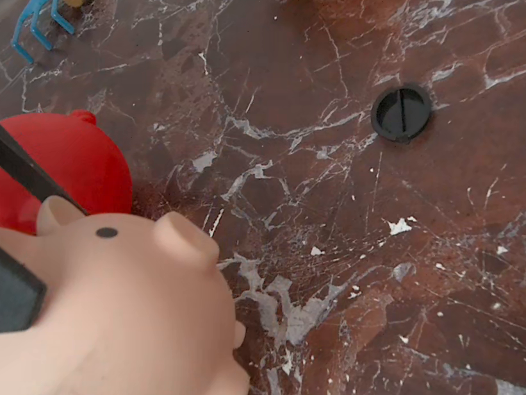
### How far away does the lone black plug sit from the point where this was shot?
25.7 cm.

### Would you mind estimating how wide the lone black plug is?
3.6 cm.

